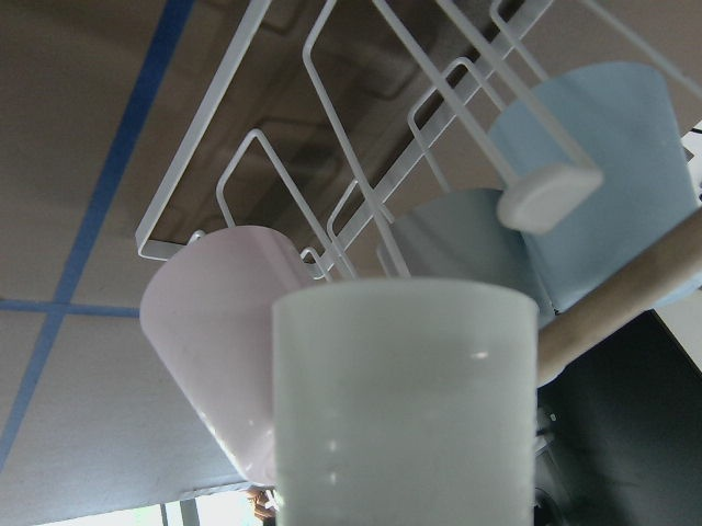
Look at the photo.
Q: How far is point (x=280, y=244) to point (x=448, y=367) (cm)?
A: Best guess: 12.8 cm.
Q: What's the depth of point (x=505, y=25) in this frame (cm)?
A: Estimated at 24.6 cm.
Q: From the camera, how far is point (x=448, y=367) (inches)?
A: 3.8 in from the camera.
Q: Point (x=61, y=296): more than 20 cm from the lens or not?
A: yes
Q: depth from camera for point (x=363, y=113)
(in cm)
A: It's 28.0 cm away.
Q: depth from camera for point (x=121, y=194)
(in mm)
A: Roughly 266 mm.
